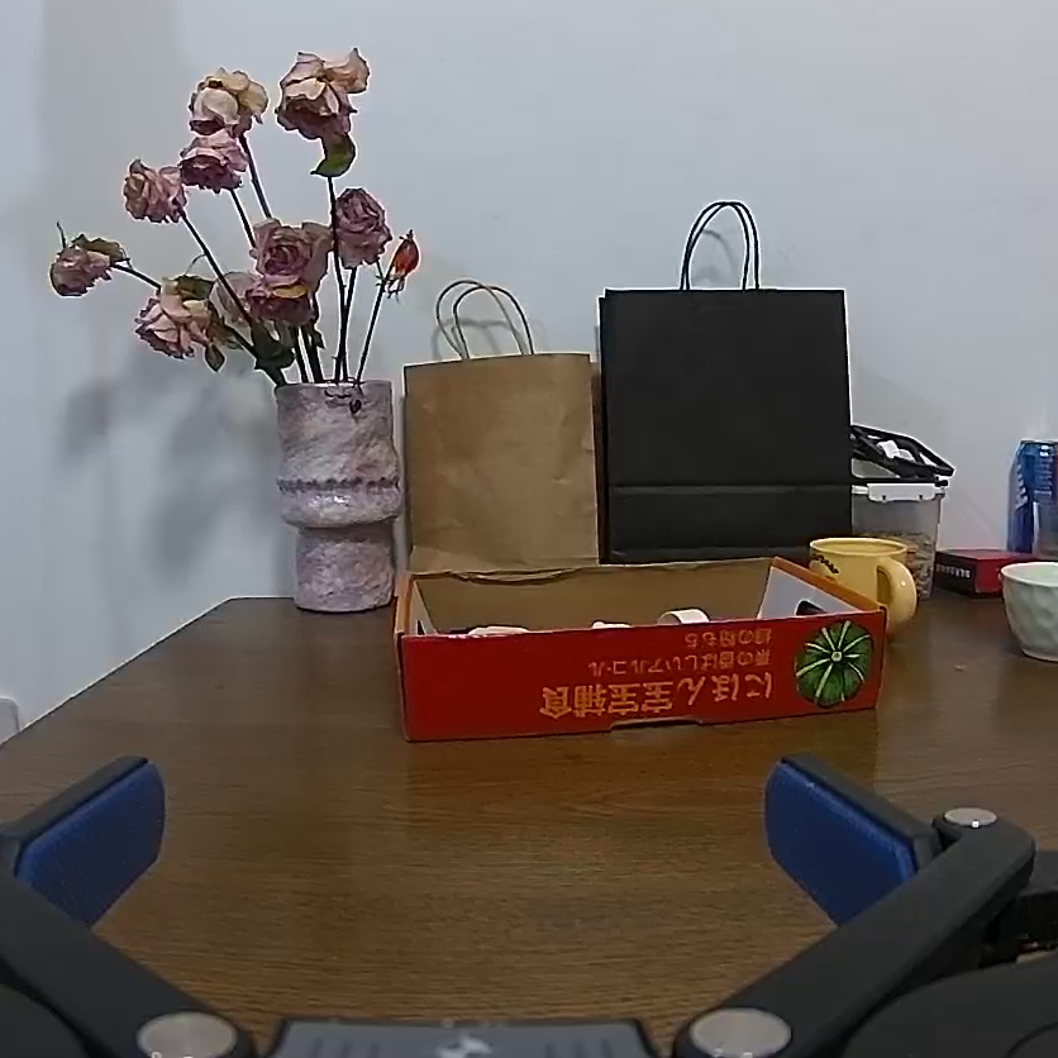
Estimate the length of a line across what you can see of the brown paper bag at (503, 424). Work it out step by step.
Physical size ≈ 20.2 cm
Edges: (405, 428), (592, 422)
Size in pixels = √((592 − 405)² + (428 − 422)²) = 187 px
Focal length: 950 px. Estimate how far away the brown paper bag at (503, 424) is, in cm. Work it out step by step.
Distance from the camera = focal length × physical size ÷ size in pixels = 950 × 20.2 ÷ 187 = 102.6 cm
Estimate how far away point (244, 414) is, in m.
1.07
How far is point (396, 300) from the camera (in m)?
1.04
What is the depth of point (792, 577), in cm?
75.3
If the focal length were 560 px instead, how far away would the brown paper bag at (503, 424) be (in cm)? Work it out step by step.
Distance from the camera = focal length × physical size ÷ size in pixels = 560 × 20.2 ÷ 187 = 60.5 cm
